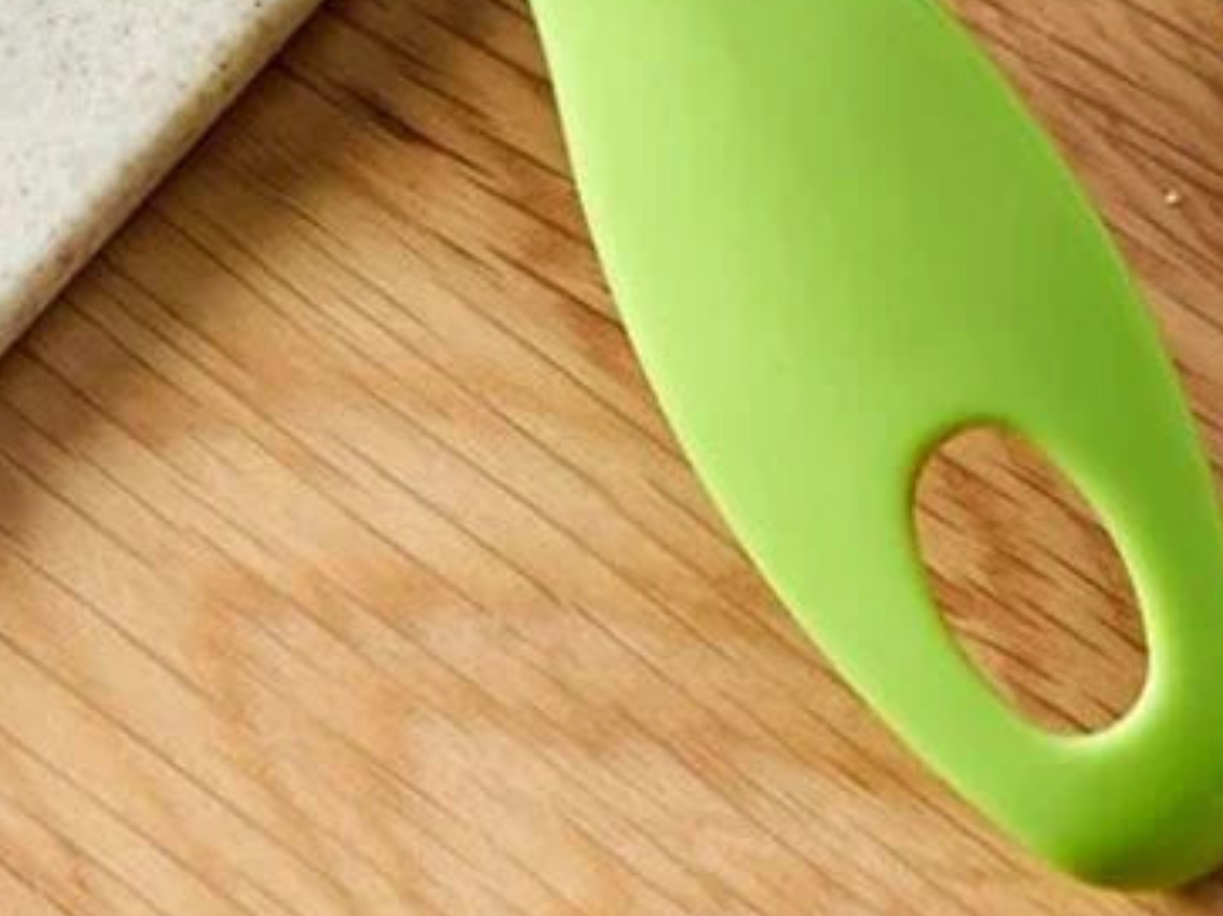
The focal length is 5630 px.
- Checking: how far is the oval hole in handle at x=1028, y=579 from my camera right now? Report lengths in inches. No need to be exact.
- About 21 in.
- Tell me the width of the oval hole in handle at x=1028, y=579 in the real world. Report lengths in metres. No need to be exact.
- Around 0.02 m across.
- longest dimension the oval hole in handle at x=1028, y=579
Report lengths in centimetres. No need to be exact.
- I'd put the oval hole in handle at x=1028, y=579 at 3 cm.
